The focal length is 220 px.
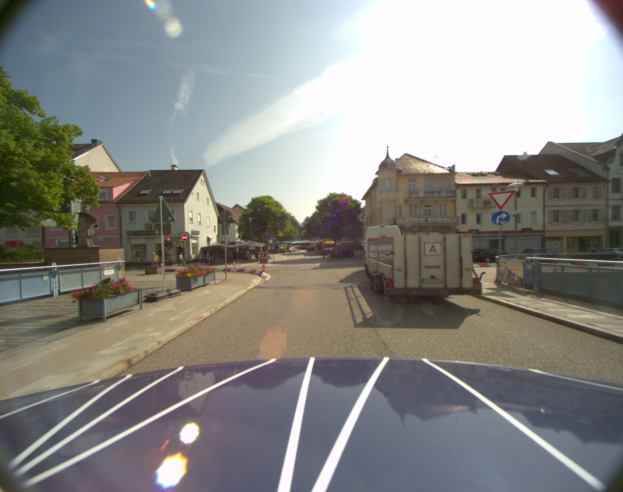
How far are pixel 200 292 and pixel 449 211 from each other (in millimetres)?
28880

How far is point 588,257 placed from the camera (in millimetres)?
10669

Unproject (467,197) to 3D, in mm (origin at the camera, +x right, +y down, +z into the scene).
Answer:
(19191, -6248, 27050)

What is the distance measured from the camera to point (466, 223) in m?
27.3

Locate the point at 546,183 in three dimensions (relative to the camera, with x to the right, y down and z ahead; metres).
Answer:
(28.41, -7.83, 26.53)

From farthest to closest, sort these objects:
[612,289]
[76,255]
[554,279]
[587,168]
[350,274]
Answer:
[587,168]
[350,274]
[76,255]
[554,279]
[612,289]

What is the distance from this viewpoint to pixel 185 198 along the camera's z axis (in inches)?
1046

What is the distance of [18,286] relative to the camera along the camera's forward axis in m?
6.19

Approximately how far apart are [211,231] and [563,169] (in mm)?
50771

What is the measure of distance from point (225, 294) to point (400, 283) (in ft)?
18.5

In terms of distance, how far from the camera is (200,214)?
30.8 meters

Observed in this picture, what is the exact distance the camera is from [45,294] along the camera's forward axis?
6.80 metres

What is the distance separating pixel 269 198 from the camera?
114ft

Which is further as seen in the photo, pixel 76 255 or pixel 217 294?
pixel 76 255

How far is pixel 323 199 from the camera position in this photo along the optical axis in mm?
34221

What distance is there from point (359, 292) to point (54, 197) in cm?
1710

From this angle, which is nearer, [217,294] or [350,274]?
[217,294]

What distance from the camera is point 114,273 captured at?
29.9 ft

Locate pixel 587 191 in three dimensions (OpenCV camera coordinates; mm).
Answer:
(34164, -7031, 27177)

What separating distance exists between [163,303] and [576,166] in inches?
1889

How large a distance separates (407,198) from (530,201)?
50.7 ft

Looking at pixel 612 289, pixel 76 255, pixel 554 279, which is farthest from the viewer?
pixel 76 255

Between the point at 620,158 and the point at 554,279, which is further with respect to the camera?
the point at 620,158
